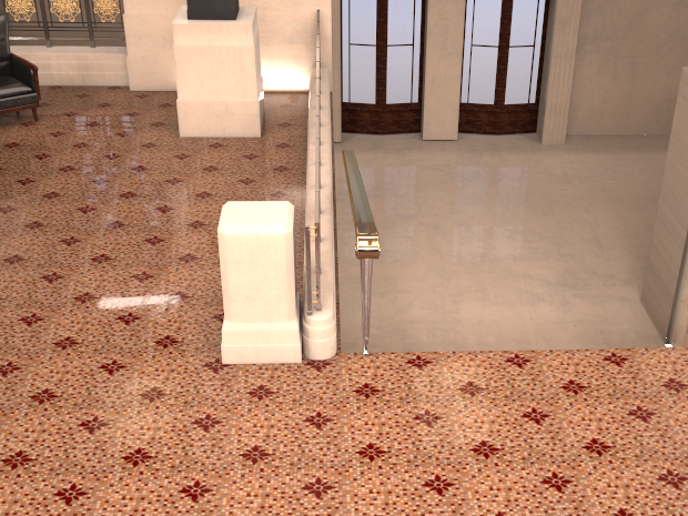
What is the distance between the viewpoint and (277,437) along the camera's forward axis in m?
4.86

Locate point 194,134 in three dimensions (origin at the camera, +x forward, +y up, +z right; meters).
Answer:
(8.78, 1.06, -1.29)

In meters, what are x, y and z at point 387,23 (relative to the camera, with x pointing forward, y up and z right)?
(16.87, 3.89, 0.75)

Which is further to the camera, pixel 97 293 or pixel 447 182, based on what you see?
pixel 447 182

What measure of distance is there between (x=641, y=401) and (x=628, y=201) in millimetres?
10562

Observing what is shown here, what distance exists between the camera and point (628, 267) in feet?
43.1

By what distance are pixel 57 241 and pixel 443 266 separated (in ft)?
23.2

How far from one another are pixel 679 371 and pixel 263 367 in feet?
7.69

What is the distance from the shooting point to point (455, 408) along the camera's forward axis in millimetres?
5077

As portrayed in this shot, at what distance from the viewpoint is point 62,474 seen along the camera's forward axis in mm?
4623

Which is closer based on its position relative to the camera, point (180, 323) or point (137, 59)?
point (180, 323)

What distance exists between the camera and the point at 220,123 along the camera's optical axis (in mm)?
8744

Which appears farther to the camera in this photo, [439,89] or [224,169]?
[439,89]

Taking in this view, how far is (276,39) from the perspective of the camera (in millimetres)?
9775

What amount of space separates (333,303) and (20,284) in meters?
2.08

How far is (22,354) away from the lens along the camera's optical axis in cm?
559

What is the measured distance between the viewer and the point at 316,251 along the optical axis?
535cm

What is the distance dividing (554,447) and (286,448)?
4.38 feet

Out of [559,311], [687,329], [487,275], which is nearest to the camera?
[687,329]

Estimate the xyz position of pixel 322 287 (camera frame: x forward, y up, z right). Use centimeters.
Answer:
(575, -18, -12)

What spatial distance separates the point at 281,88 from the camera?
9977 mm

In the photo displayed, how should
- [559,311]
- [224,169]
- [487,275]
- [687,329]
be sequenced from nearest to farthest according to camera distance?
[224,169] → [687,329] → [559,311] → [487,275]

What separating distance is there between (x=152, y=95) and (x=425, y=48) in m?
8.04
